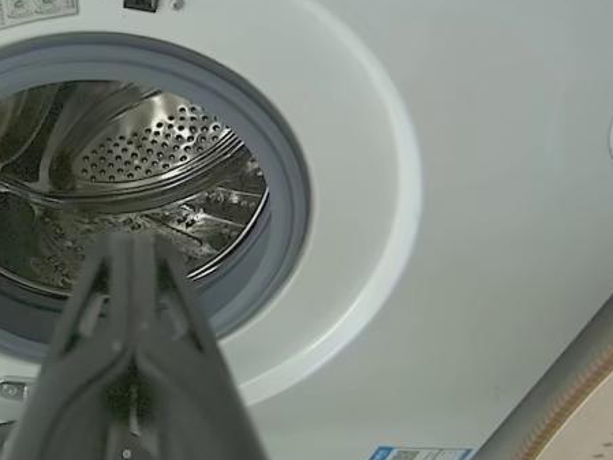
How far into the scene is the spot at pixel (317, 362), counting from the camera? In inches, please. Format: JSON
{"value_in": 25.9}

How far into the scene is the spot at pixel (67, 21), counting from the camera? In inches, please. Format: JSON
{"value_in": 15.9}

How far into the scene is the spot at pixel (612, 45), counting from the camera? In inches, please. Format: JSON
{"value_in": 19.6}

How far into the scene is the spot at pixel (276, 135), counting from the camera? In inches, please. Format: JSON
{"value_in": 19.6}

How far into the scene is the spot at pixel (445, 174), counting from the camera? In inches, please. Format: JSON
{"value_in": 21.0}

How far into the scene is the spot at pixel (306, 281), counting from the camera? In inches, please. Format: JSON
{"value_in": 23.8}

